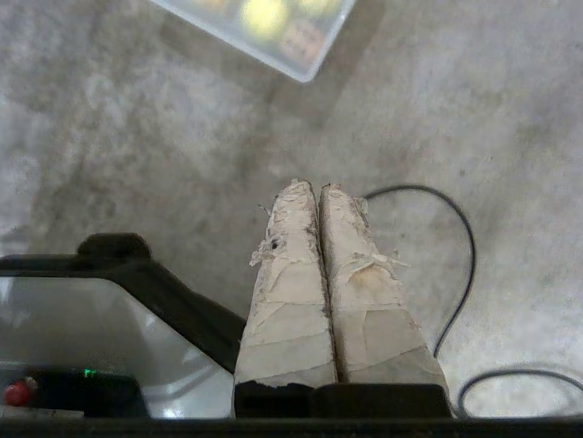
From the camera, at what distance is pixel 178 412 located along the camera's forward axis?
36.2 centimetres

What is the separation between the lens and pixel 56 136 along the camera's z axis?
1.952 feet

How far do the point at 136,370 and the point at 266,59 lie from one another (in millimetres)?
366

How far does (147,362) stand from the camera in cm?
35.3

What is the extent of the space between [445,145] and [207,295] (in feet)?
1.33

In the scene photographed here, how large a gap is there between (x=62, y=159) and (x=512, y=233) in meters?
0.67

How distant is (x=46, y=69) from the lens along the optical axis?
58.3 cm

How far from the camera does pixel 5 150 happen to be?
23.98 inches

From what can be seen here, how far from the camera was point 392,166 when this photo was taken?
0.54 metres

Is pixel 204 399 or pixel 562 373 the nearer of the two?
pixel 204 399

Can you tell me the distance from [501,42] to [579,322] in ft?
1.29

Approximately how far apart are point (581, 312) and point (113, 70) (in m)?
0.75

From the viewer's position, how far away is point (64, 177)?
0.60m

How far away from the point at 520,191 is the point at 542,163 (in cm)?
4.5

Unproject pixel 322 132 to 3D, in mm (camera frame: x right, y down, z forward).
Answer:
(43, -120, 545)

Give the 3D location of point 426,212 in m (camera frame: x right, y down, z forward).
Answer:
(0.185, -0.009, 0.541)

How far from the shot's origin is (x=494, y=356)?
55.9 centimetres

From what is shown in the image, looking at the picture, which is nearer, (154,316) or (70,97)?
(154,316)

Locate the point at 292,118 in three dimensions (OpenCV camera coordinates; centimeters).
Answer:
(0.1, -14.1, 54.8)

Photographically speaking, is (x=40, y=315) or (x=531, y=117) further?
(x=531, y=117)

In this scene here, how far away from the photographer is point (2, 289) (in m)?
0.35
